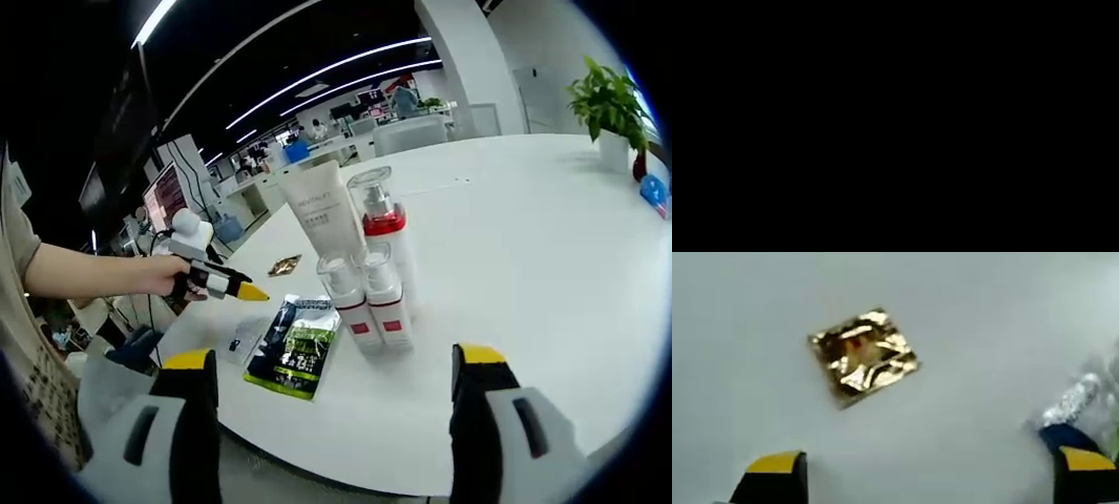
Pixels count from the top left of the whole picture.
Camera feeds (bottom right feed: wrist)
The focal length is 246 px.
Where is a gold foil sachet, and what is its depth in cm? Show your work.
Pixel: (863, 355)
Edges: (825, 372), (902, 334)
Apparent size = √((902 − 825)² + (372 − 334)²) = 86 px
True size ≈ 6.1 cm
Depth = focal length × true size ÷ apparent size = 246 × 6.1 ÷ 86 = 17.4 cm
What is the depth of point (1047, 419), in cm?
15.2
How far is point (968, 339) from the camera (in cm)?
18.7
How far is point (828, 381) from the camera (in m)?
0.15
